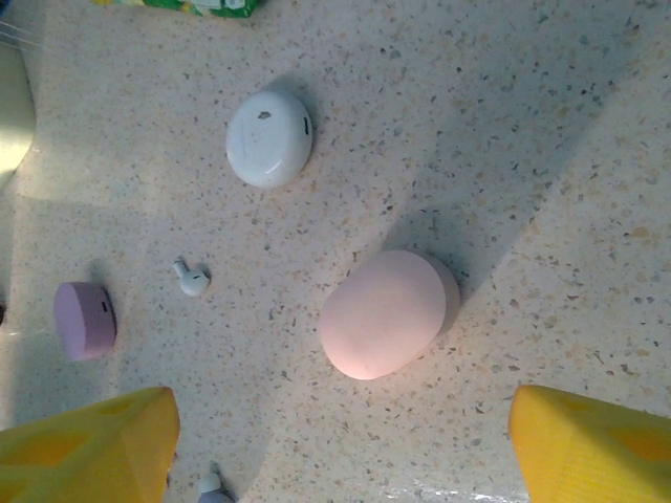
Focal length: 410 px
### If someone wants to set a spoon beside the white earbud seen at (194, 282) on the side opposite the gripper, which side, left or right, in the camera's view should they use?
left

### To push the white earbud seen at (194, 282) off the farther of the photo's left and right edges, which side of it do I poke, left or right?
left

